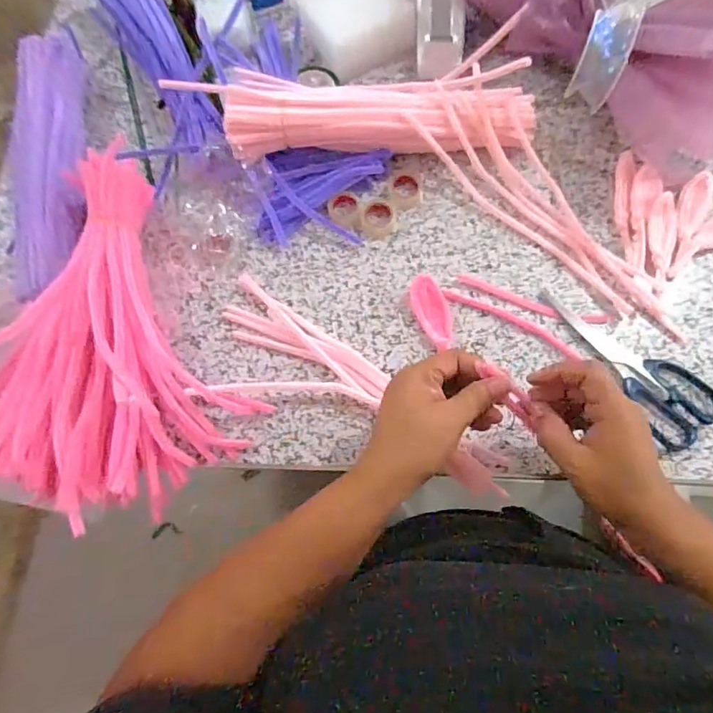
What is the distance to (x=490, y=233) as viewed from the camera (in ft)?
1.590

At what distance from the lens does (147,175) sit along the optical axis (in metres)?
0.546

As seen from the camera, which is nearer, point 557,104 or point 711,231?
point 711,231

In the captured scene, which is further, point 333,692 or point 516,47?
point 516,47

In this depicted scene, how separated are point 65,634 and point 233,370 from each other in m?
1.144

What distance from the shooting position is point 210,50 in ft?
1.674

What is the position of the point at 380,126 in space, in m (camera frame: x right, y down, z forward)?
(0.024, -0.219, 0.472)

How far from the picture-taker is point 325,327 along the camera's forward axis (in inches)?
18.46

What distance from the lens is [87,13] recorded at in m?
0.625

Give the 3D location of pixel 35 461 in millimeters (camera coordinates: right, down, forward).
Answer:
(-245, 81, 396)

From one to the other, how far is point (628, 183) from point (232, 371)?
0.430 metres

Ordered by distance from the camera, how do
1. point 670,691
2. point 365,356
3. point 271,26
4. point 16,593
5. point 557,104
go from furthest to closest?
point 16,593 → point 271,26 → point 557,104 → point 365,356 → point 670,691

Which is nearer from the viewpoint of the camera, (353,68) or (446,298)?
(446,298)

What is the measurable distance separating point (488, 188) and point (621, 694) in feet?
1.435

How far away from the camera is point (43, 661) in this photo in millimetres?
1203

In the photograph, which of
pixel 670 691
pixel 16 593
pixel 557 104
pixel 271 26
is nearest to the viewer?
pixel 670 691

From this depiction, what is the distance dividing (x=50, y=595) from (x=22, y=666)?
0.155m

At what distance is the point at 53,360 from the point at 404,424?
0.959ft

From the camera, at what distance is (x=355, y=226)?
1.630 feet

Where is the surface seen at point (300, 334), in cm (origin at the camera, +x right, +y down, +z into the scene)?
(-5.1, -2.1, 46.8)

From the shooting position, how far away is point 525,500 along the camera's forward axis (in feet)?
1.596

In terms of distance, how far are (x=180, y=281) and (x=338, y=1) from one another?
13.32 inches

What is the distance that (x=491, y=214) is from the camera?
1.611 ft
